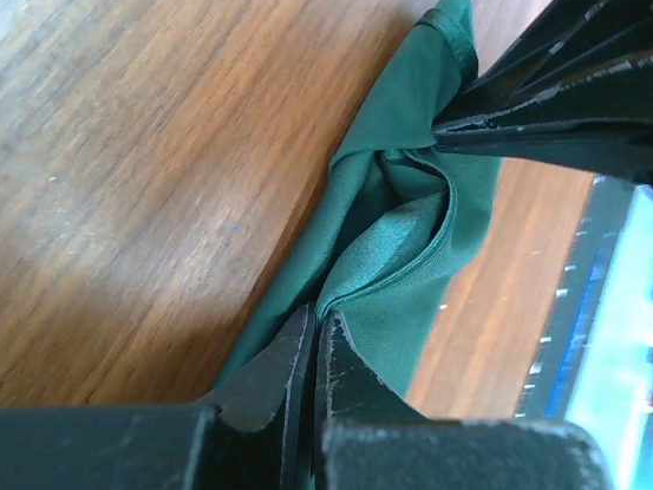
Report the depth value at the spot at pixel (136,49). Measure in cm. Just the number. 10.6
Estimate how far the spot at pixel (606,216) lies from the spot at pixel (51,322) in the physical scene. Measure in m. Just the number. 0.457
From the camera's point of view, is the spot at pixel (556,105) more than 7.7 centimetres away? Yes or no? yes
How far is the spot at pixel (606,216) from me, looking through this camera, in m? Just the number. 0.421
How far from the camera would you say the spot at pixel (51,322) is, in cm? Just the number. 10.2
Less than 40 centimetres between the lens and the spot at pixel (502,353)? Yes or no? yes
